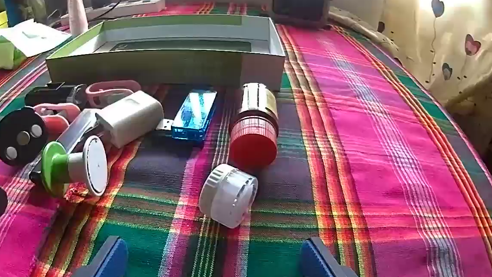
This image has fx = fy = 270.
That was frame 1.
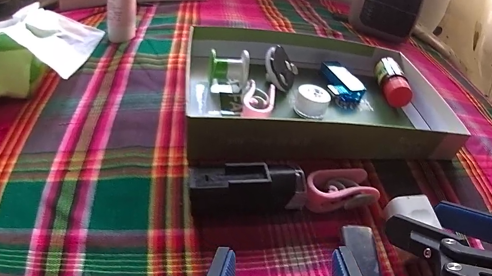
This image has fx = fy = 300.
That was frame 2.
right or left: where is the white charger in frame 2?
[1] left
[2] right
2
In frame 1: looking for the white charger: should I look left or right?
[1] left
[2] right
1
